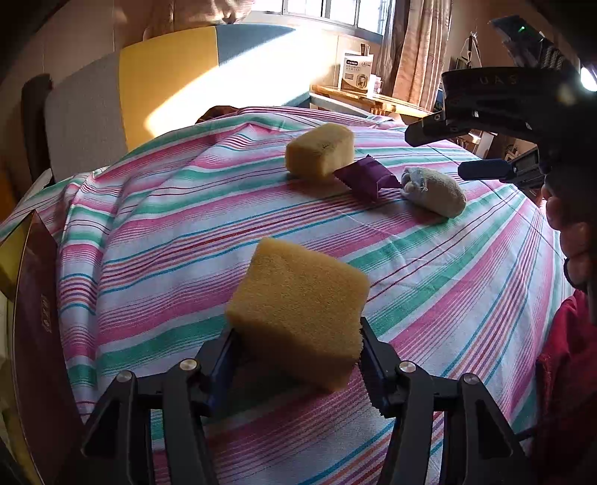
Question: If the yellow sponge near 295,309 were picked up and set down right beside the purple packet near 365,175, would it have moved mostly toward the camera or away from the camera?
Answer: away from the camera

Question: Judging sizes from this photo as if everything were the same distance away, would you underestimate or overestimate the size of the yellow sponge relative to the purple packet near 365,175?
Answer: overestimate

